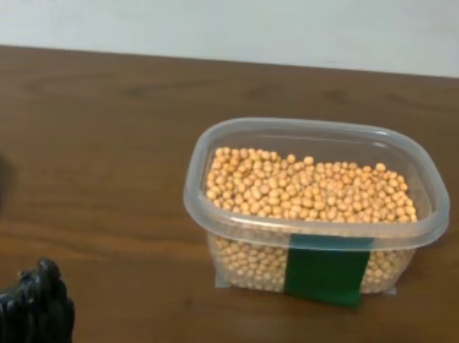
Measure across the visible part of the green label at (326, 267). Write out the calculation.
Physical span ≈ 4.6 cm
Edge pixels: (287, 261), (364, 273)
Apparent span = √((364 − 287)² + (273 − 261)²) = 78 px
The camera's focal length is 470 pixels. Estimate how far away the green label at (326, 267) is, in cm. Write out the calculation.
Distance = focal length × physical span ÷ apparent span = 470 × 4.6 ÷ 78 = 27.7 cm
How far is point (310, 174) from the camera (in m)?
0.328
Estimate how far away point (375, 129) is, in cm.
35.0
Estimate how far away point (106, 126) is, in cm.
45.6
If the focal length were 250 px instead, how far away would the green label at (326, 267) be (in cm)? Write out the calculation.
Distance = focal length × physical span ÷ apparent span = 250 × 4.6 ÷ 78 = 14.7 cm
